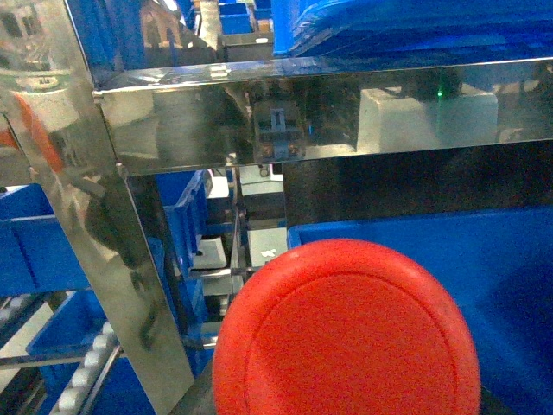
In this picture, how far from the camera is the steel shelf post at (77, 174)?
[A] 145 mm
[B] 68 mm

A

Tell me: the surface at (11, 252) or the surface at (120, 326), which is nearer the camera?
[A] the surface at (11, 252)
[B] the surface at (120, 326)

B

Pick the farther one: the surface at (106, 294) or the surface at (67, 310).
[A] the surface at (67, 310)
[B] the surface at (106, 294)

A

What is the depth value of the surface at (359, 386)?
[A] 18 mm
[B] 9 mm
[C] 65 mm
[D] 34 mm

C

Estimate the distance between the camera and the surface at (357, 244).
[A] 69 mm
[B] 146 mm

A

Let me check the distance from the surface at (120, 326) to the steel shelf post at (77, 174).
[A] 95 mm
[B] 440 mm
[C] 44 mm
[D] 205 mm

A

